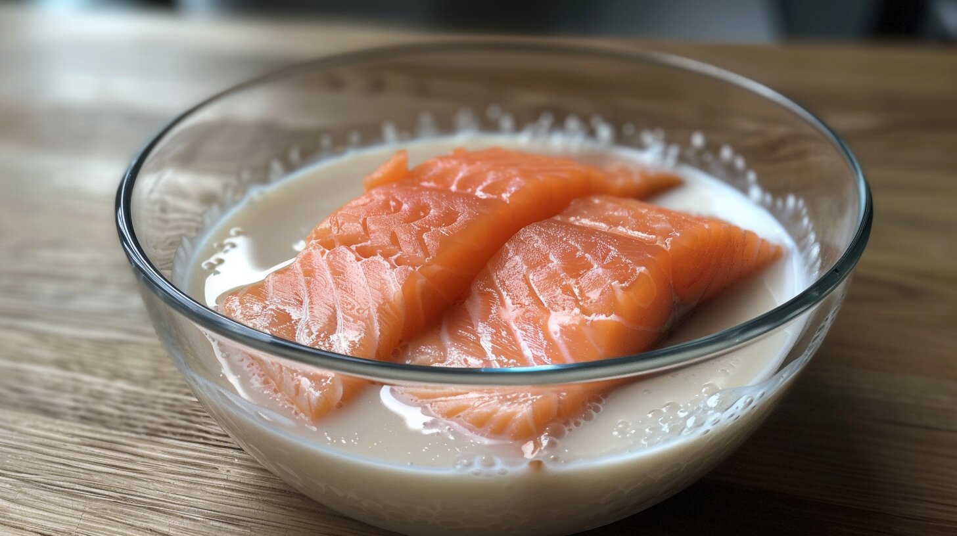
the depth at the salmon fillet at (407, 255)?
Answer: 0.412 m
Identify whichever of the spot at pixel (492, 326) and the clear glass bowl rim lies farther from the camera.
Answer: the spot at pixel (492, 326)
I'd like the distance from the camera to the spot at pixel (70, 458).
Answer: 0.445 m
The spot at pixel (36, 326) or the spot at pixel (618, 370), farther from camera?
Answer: the spot at pixel (36, 326)
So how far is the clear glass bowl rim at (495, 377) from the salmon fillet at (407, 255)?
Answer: 0.081 m
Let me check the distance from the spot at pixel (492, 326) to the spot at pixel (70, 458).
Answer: 0.154 m
